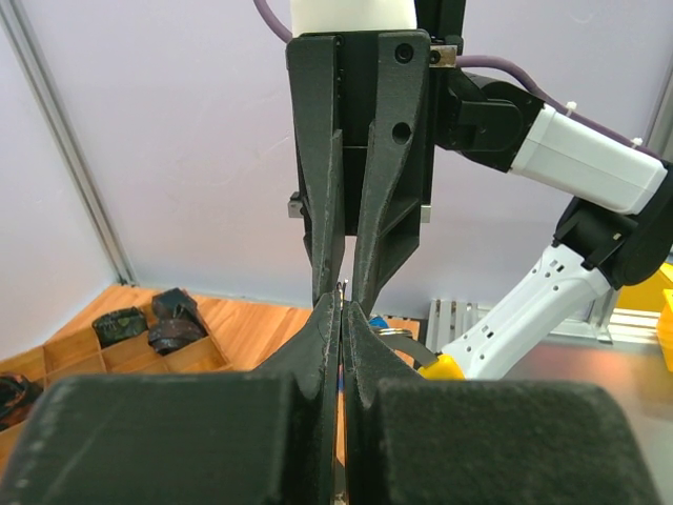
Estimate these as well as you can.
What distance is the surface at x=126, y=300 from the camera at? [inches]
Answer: 35.3 inches from the camera.
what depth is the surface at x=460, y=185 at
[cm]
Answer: Estimated at 69.5 centimetres.
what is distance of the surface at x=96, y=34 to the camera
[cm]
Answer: Approximately 69.4 centimetres.
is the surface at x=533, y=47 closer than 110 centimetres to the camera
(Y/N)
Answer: Y.
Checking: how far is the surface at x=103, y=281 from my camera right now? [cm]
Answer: Looks like 94.5 centimetres.
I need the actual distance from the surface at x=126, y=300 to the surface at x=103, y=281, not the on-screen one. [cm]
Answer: 10.2 centimetres
